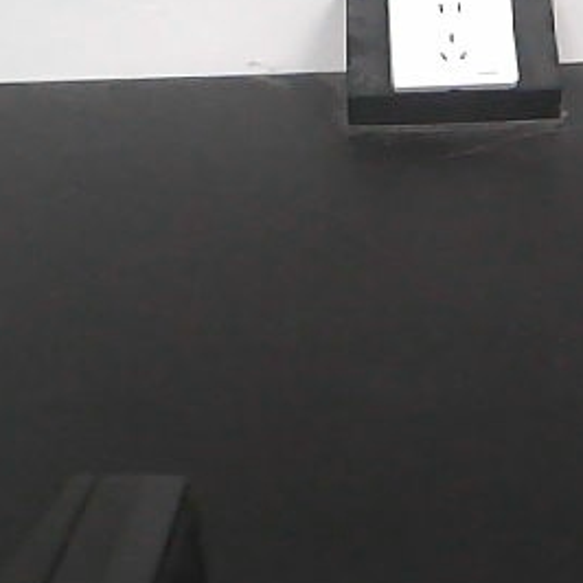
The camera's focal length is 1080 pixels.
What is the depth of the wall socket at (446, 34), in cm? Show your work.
Physical size: about 8.4 cm
Opposite edges: (391, 38), (514, 31)
Size in pixels = sqrt((514 - 391)^2 + (38 - 31)^2) = 123 px
Distance from the camera = focal length * physical size / size in pixels = 1080 * 8.4 / 123 = 73.8 cm
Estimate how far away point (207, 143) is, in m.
0.73
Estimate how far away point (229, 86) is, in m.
0.80
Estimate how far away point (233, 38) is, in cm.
79.5
